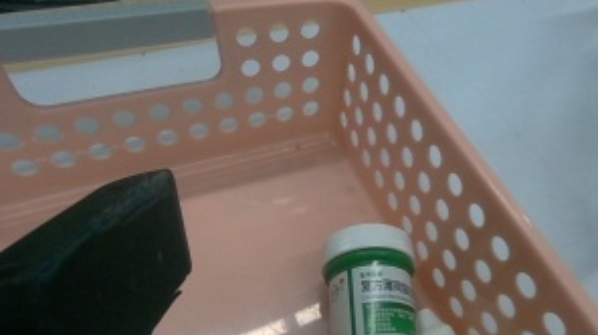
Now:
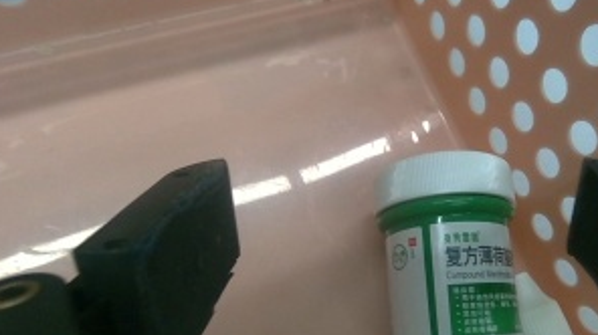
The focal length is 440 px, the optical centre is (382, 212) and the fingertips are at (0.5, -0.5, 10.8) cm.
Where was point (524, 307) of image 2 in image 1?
[424, 328]
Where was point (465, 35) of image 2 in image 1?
[380, 161]
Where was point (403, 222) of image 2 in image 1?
[336, 270]
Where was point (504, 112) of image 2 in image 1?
[406, 204]
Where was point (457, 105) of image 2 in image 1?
[383, 206]
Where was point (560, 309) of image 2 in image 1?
[452, 330]
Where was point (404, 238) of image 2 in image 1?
[337, 280]
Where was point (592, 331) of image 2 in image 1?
out of view
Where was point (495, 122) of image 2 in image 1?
[403, 212]
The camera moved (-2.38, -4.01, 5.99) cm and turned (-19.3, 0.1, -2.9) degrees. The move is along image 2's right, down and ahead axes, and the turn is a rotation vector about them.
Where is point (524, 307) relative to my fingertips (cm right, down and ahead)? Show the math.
In image 1: (424, 328)
Lens distortion: small
Without the rotation = (424, 328) rotated by (19.3, -0.1, 2.9) degrees = (420, 179)
Disparity in y = 179 − 307 = -128 px
Pixels from centre = 179 − 212 = -33 px
Depth = (focal length × move down − pixels from centre × move ahead) / disparity = (440 × (-4.01) − (-33) × 5.99) / (-128) = (-1764.4 − (-197.67)) / (-128) = -1566.73 / (-128) = 12.2 cm
Right of the camera = (x − centre x) × depth / focal length = (524 − 382) × 12.2 / 440 = 3.9 cm
Down from the camera = (y − centre y) × depth / focal length = (307 − 212) × 12.2 / 440 = 2.6 cm
From the fingertips = (right, down, depth) − fingertips = (3.9, 2.6, 12.2) − (0.5, -0.5, 10.8) = (3.4, 3.1, 1.4) cm
Would the fingertips close on that exact spot? no
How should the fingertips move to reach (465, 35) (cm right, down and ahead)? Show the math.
In image 1: (380, 161)
Lens distortion: small
Without the rotation = (380, 161) rotated by (19.3, -0.1, 2.9) degrees = (386, -2)
Disparity in x = 386 − 465 = -79 px
Pixels from centre = 386 − 382 = 4 px
Depth = (focal length × move right − pixels from centre × move ahead) / disparity = (440 × (-2.38) − 4 × 5.99) / (-79) = (-1047.2 − 23.96) / (-79) = -1071.16 / (-79) = 13.6 cm
Right of the camera = (x − centre x) × depth / focal length = (465 − 382) × 13.6 / 440 = 2.6 cm
Down from the camera = (y − centre y) × depth / focal length = (35 − 212) × 13.6 / 440 = -5.5 cm
From the fingertips = (right, down, depth) − fingertips = (2.6, -5.5, 13.6) − (0.5, -0.5, 10.8) = (2.1, -5.0, 2.8) cm
Would the fingertips close on that exact spot? no
